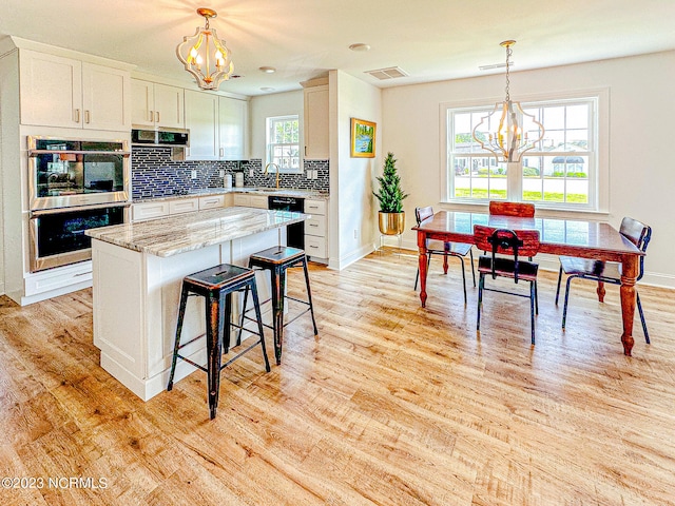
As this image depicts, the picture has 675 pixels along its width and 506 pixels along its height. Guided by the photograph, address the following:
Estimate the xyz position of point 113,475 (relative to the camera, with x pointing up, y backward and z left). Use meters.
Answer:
(-0.96, -1.66, 0.97)

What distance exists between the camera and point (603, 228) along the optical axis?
3344mm

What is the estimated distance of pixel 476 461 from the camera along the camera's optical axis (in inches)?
69.0

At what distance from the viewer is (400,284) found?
4.34 meters

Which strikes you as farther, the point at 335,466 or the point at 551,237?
the point at 551,237

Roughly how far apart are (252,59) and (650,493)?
15.1ft

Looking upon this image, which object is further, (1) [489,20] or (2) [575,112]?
(2) [575,112]

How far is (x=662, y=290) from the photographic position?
412 cm

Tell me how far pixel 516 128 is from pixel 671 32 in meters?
1.65

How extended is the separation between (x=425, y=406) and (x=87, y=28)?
388cm

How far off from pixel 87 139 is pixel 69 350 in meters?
2.26

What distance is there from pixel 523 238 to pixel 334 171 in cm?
258

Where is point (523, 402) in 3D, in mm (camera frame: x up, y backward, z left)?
(-851, -2186, -1062)

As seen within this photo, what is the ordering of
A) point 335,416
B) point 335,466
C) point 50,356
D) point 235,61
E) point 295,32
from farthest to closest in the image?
point 235,61 → point 295,32 → point 50,356 → point 335,416 → point 335,466

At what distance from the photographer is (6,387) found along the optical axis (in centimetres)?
232

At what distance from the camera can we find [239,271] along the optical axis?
7.73 feet

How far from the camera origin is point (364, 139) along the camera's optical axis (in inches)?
211

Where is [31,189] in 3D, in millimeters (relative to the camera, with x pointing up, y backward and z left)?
(587, -3525, 2818)

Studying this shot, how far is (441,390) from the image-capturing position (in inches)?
90.9

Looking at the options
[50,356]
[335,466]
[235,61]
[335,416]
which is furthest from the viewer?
[235,61]

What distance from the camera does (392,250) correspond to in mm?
5973

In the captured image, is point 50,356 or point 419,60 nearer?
point 50,356

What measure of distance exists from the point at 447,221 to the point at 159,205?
3473mm
